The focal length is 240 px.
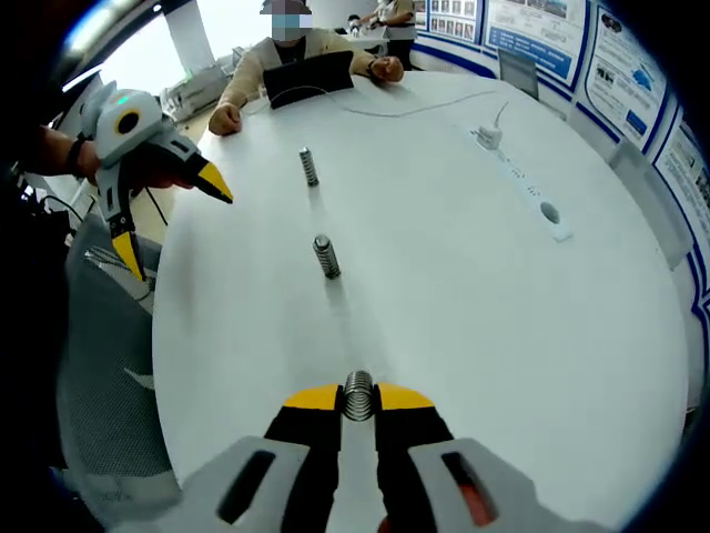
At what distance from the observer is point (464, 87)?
49.0 centimetres

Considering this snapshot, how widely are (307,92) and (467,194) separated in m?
0.49

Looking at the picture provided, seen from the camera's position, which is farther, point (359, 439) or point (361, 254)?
point (361, 254)

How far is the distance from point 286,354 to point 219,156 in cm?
43.1

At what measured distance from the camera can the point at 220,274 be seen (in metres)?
0.24

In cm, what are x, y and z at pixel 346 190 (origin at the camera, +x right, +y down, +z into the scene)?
(-1.7, -10.9, 28.6)

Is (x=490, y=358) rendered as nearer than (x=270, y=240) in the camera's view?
Yes

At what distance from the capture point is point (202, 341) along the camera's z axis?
0.681 ft

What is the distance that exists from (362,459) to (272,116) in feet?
2.10

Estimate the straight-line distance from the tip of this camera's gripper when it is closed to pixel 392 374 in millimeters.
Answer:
70

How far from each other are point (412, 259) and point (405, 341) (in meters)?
0.08

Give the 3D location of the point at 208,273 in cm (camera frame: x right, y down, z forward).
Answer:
(-18.8, -0.2, 24.6)

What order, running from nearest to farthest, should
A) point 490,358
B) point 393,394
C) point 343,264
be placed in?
point 393,394, point 490,358, point 343,264

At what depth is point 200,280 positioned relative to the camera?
0.795 ft

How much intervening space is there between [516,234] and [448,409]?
0.714 feet

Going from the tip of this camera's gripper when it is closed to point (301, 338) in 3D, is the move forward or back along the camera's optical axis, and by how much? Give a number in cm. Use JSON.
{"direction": "forward", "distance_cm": 8.1}

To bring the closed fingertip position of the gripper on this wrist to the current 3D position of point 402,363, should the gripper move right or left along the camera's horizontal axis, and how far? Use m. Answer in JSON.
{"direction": "right", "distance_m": 0.033}

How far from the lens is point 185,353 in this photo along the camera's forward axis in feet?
0.66

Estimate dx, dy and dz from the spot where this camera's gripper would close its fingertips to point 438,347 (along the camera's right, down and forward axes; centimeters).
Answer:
(6.7, 0.2, 6.9)

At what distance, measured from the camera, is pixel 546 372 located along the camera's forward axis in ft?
0.55

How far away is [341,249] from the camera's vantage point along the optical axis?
0.25 m

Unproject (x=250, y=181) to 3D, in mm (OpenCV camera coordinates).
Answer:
(-172, -147, 316)

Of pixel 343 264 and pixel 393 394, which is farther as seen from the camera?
pixel 343 264

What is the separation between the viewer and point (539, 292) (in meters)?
0.21

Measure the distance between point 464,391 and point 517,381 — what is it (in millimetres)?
59

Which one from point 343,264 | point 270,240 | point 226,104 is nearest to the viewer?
point 343,264

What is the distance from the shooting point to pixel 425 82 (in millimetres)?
495
